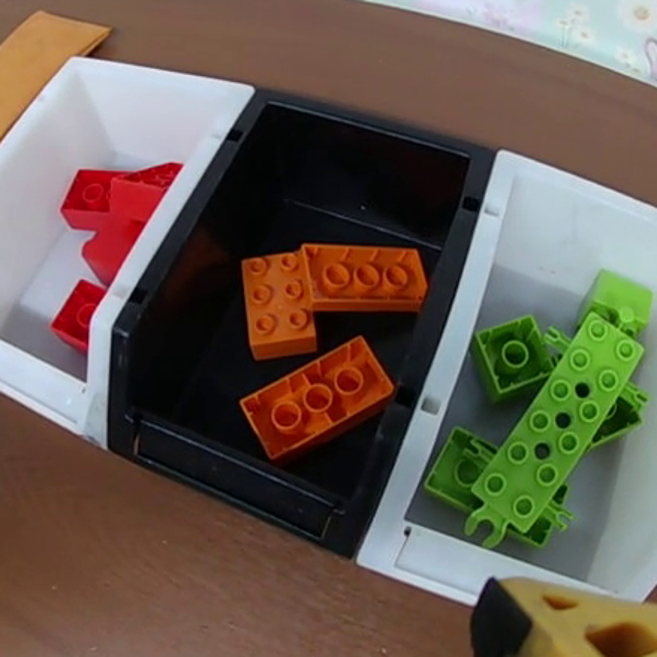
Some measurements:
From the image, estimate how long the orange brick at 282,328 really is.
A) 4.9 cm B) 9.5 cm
A
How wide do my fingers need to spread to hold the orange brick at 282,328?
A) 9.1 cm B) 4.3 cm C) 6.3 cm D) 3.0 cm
D
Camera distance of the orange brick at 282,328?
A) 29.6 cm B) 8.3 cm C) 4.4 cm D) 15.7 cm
A
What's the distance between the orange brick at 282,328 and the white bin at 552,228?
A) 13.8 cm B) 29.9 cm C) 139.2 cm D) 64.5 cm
A
